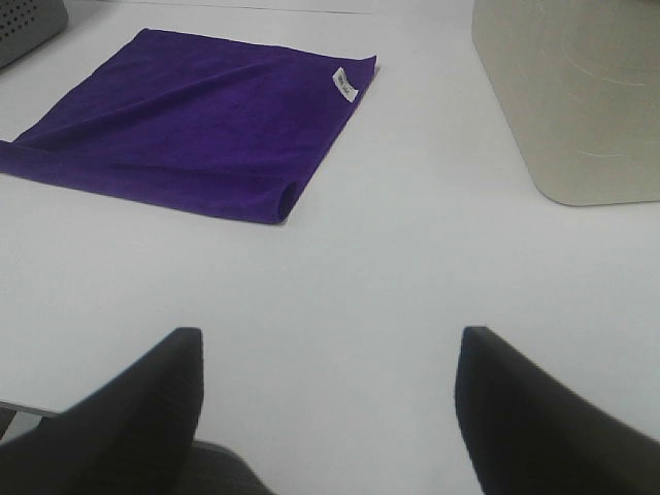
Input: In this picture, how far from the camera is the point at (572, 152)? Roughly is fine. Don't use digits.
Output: Sixteen inches
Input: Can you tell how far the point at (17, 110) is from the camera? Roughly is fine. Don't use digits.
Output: Twenty-three inches
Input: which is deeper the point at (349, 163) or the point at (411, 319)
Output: The point at (349, 163)
